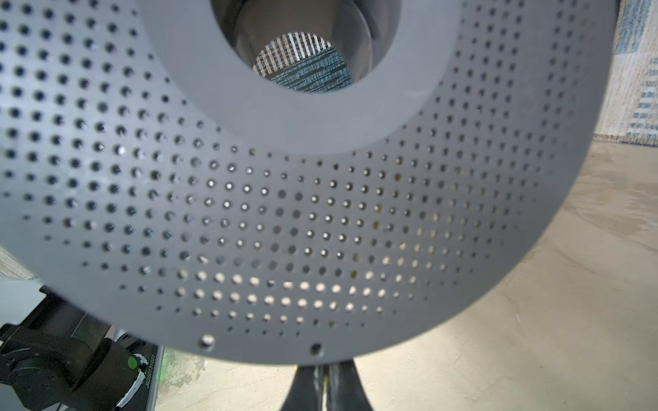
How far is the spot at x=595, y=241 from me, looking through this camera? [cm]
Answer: 24.9 centimetres.
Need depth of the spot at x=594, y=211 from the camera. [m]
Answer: 0.275 metres.
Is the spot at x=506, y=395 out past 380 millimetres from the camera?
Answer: No.
